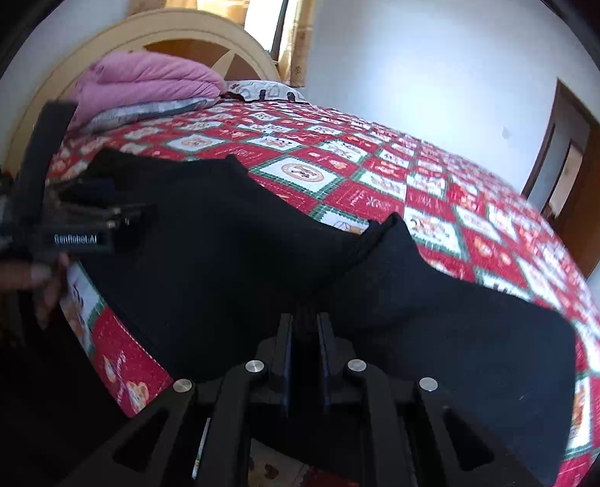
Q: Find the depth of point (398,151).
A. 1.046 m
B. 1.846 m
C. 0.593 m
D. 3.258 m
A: C.
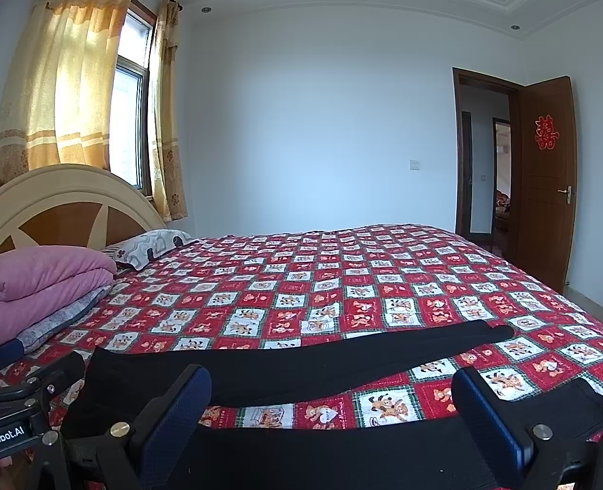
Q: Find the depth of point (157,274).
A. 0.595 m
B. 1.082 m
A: B.
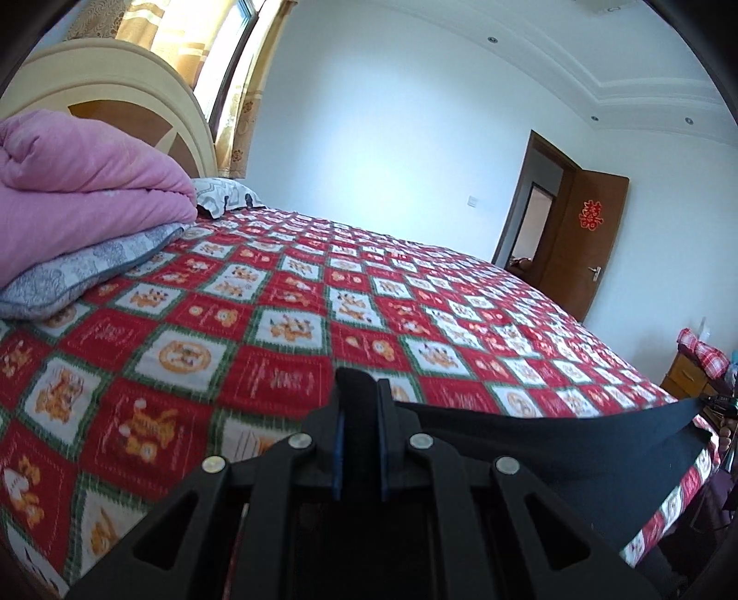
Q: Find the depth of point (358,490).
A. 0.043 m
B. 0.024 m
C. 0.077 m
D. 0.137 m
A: C.
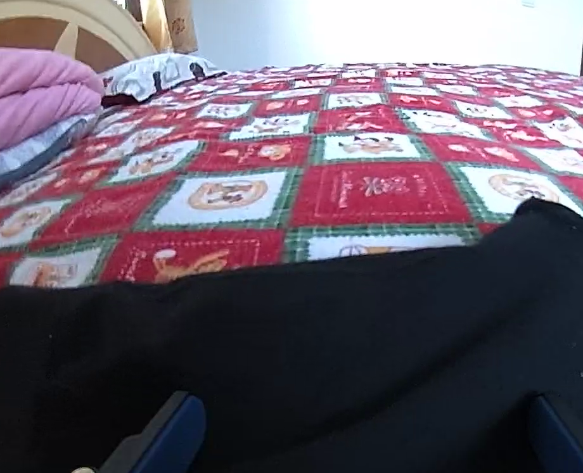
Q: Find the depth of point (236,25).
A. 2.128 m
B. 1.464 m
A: A.
